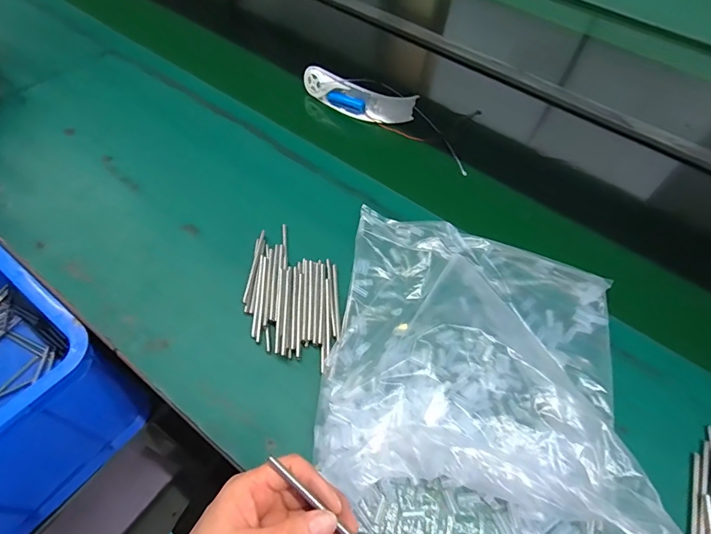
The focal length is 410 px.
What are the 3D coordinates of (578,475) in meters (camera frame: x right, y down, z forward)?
(0.173, 0.162, 0.319)

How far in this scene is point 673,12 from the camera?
1253 millimetres

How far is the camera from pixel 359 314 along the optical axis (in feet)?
1.544

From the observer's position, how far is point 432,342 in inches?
18.16

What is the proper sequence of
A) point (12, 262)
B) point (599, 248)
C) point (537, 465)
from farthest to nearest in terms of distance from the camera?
point (599, 248) > point (12, 262) > point (537, 465)

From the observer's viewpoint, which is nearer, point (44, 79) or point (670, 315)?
point (44, 79)

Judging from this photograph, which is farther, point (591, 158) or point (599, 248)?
point (591, 158)

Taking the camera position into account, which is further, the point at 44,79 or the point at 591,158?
the point at 591,158

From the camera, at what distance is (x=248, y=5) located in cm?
205.5

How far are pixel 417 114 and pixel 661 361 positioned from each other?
50.4cm

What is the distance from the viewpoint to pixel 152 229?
53.0 centimetres

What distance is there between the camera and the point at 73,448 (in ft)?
1.817

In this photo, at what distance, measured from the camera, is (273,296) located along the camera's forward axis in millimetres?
474

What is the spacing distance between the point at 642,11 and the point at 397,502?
1637mm

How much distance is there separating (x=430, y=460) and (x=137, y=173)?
526 mm

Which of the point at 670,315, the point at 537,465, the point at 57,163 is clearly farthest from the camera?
the point at 670,315

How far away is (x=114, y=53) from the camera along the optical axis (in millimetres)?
753

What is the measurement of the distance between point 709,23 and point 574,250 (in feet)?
2.883

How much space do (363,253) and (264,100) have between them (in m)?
1.662

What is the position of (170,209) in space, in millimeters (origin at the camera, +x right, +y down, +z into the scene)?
(-248, -77, 550)

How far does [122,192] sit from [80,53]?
396 mm

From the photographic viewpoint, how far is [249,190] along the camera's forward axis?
1.998ft

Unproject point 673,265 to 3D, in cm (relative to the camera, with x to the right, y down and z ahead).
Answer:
(75.1, -0.3, 97.0)
